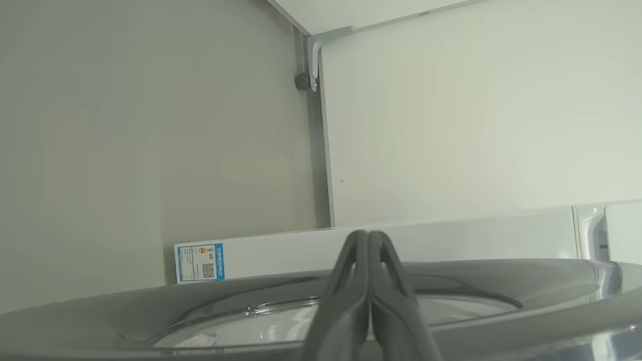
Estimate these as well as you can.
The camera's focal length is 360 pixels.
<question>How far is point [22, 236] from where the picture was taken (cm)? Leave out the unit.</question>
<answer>53</answer>
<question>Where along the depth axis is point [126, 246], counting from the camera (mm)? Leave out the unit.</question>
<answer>666</answer>
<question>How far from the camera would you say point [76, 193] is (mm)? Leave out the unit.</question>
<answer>616</answer>
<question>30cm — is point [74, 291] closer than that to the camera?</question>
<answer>No</answer>
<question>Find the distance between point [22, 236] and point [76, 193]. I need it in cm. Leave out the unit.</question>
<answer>11</answer>
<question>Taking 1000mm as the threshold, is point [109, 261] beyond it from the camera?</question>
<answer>No</answer>
